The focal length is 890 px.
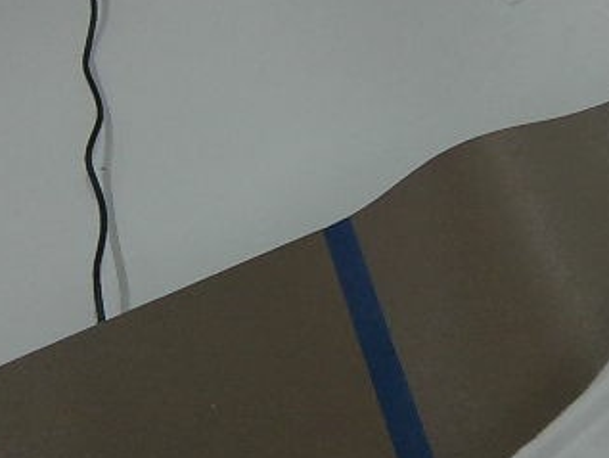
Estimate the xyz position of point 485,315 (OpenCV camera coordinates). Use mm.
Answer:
(56, 27, 271)

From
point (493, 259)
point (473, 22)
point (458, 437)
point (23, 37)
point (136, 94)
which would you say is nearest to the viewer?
point (458, 437)

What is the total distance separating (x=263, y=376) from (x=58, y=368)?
0.241ft

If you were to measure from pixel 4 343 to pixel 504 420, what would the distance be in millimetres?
285

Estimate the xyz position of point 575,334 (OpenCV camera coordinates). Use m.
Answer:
(0.081, 0.032, 0.259)

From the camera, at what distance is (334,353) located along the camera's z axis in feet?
0.921

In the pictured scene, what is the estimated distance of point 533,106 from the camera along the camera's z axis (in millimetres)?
438

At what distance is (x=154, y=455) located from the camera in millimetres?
282

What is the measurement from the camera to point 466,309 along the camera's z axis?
0.274 meters

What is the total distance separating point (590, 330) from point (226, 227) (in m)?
0.234

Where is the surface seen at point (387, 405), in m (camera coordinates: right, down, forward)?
(0.025, 0.053, 0.266)

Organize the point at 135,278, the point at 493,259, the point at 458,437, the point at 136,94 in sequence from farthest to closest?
the point at 136,94 > the point at 135,278 > the point at 493,259 > the point at 458,437

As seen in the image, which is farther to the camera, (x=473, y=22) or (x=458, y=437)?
(x=473, y=22)

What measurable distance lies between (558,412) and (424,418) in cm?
3.9

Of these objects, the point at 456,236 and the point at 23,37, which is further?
the point at 23,37

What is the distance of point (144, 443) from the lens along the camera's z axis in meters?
0.285

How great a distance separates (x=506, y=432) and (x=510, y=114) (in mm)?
226

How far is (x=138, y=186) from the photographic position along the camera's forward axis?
0.489m

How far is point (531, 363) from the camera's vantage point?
0.259m

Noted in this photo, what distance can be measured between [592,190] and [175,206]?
0.815ft

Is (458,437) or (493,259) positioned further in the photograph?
(493,259)

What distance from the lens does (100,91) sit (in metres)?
0.542

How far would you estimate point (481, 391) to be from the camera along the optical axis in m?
0.259
